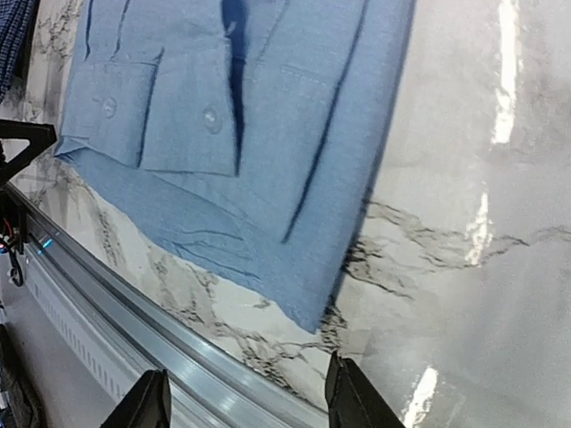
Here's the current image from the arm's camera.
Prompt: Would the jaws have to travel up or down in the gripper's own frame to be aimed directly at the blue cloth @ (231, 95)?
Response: up

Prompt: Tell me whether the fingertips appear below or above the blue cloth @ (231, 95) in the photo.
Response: below

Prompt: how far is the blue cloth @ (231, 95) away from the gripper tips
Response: ~102 millimetres

